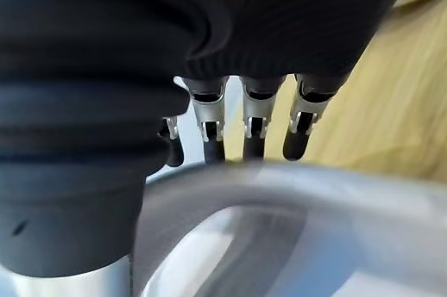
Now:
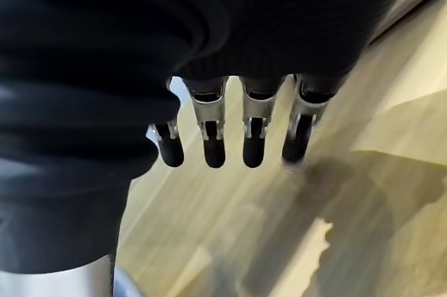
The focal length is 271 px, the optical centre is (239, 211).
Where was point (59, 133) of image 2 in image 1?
on the gripper
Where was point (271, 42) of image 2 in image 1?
on the gripper
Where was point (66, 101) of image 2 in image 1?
on the gripper
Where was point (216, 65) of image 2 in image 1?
on the gripper
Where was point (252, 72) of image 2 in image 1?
on the gripper
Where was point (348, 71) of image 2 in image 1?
on the gripper
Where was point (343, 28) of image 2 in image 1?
on the gripper
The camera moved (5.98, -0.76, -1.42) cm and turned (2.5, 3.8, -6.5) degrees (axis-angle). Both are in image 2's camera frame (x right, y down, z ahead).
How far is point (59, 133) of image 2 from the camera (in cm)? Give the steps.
Match in image 1: it moves with the camera, so can't triangulate
Depth by eye: about 4.8 cm
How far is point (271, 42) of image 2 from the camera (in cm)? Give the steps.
Match in image 1: it moves with the camera, so can't triangulate
Depth by eye: about 6.5 cm
